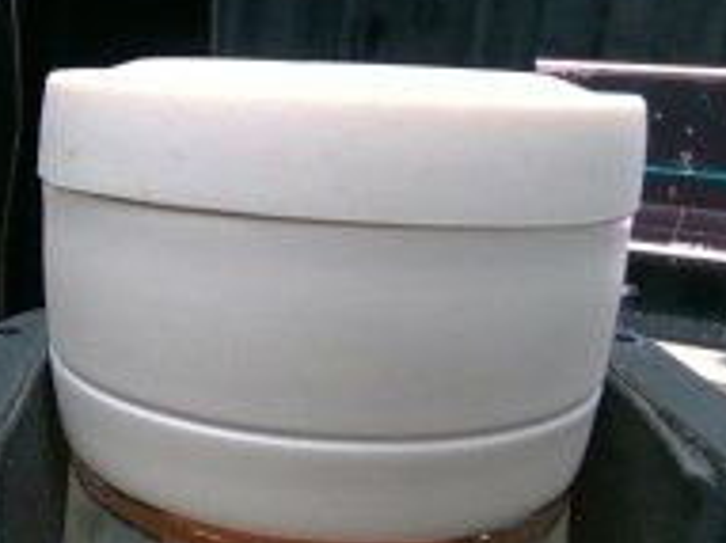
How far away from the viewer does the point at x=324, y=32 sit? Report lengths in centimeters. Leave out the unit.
230.9
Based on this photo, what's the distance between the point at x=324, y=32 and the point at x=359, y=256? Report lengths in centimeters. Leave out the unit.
234.2
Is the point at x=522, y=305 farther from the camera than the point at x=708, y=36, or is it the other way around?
point at x=708, y=36
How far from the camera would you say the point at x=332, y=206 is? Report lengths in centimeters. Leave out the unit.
6.2
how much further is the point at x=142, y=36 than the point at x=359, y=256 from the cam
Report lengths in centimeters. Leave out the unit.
119.9
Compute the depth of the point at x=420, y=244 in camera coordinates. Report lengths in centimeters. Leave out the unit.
6.4
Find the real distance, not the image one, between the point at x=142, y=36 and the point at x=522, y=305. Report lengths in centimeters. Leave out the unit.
129.9
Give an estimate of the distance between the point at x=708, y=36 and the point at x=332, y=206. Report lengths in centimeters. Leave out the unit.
210.6
